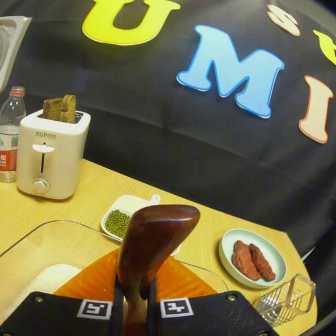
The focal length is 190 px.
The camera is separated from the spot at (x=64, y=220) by 291 mm.
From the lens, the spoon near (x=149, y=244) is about 73 mm away.
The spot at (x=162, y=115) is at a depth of 577 mm.
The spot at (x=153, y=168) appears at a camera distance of 630 mm.
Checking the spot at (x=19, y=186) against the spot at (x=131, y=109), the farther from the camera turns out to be the spot at (x=131, y=109).
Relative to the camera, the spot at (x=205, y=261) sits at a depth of 324 mm.
